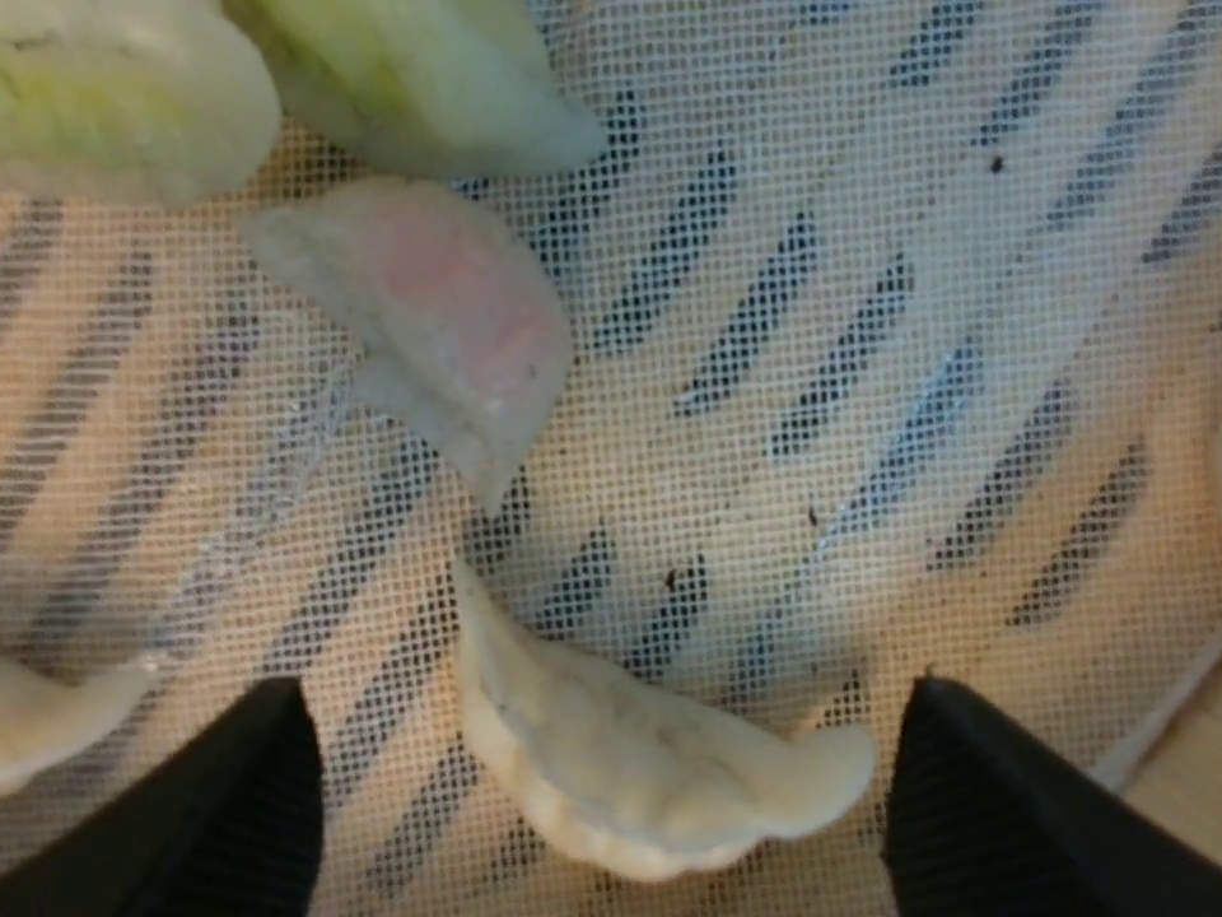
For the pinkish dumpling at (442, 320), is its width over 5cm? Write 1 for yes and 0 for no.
0

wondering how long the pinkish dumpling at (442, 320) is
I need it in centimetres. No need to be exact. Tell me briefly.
The true length of the pinkish dumpling at (442, 320), not its pixel size, is 4cm.

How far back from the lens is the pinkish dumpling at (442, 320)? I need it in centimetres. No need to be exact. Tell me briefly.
Looking through the camera, the pinkish dumpling at (442, 320) is about 13cm away.

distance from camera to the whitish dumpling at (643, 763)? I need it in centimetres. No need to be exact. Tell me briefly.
Looking through the camera, the whitish dumpling at (643, 763) is about 14cm away.

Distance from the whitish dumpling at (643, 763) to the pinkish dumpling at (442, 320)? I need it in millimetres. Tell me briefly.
The straight-line distance between the pinkish dumpling at (442, 320) and the whitish dumpling at (643, 763) is 58mm.

